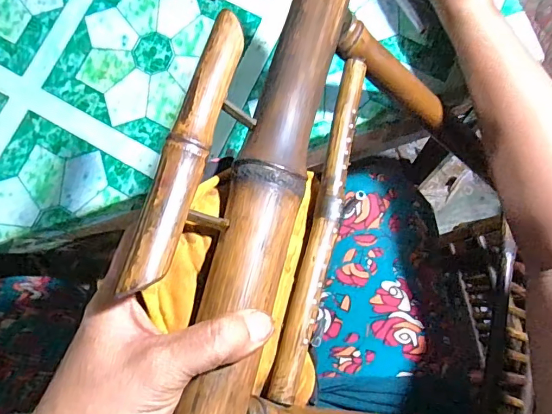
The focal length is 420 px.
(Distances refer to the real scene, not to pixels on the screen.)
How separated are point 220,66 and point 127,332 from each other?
14.3 centimetres

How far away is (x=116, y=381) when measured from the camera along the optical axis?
18.7cm

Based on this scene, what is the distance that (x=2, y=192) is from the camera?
408 mm

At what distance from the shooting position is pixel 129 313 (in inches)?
8.46

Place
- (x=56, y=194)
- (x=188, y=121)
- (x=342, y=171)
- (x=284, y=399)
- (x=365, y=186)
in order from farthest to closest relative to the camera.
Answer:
1. (x=365, y=186)
2. (x=56, y=194)
3. (x=342, y=171)
4. (x=284, y=399)
5. (x=188, y=121)

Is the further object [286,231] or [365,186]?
[365,186]

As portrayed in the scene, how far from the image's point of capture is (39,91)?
421 millimetres

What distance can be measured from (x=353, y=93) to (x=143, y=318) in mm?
202

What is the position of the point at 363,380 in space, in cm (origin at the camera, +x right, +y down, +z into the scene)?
(8.4, 16.2, 39.3)

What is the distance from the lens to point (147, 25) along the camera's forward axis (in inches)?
16.46

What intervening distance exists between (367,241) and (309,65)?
0.761 feet

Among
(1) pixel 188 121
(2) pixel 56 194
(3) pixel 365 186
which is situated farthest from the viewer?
(3) pixel 365 186

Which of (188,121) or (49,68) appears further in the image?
(49,68)

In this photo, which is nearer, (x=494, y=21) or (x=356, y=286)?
(x=494, y=21)

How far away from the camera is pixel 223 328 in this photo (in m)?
0.199

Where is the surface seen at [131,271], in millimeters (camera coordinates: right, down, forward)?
(-63, 29, 198)

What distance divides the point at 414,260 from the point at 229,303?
28.0cm

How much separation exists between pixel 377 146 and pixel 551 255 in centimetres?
23.5

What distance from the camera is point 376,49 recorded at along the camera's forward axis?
0.304 metres

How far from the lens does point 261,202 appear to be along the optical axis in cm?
23.3

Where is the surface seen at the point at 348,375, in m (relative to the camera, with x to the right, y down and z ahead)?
(0.070, 0.159, 0.398)

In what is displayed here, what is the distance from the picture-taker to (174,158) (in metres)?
0.215

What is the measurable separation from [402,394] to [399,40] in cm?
33.2
